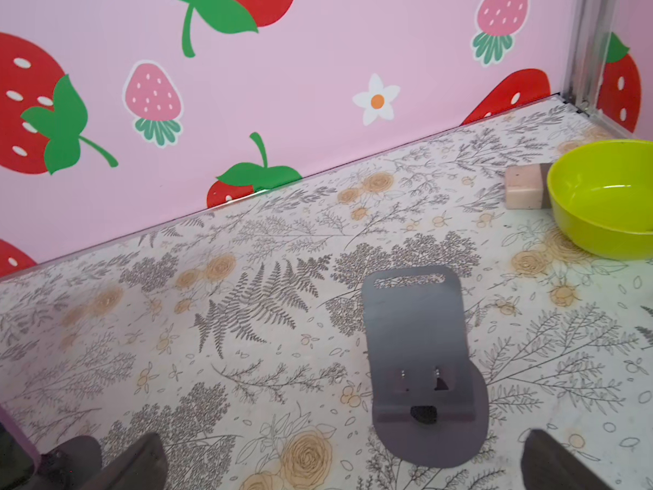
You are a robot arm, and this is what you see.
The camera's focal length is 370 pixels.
In terms of distance from the viewer, the pink block at (526, 185) is, compared with the empty stand at (416, 357), farther.
For the empty stand at (416, 357) to get to the pink block at (526, 185), it must be dragged across the image to the right.
For the empty stand at (416, 357) versus the pink block at (526, 185) in the camera frame, the vertical direction is down.
